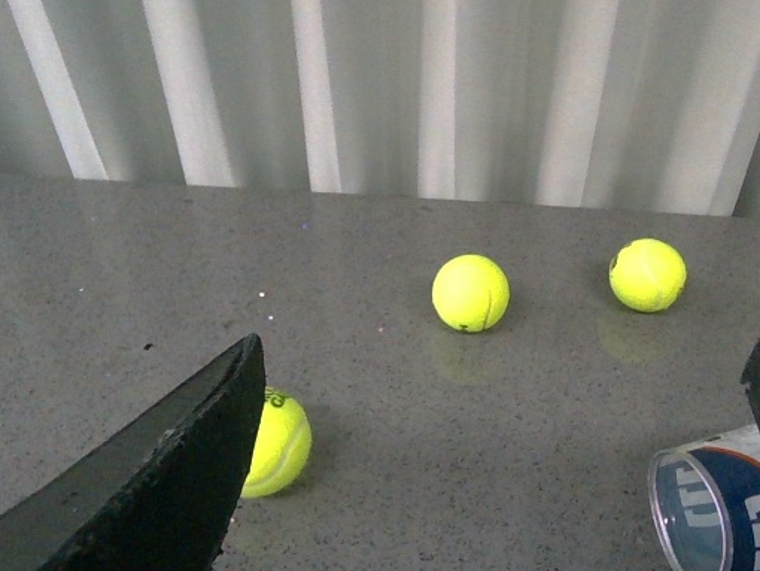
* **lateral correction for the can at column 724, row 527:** Right.
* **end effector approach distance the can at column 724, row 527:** 10 cm.
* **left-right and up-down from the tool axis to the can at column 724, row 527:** Right 13 cm, down 20 cm.
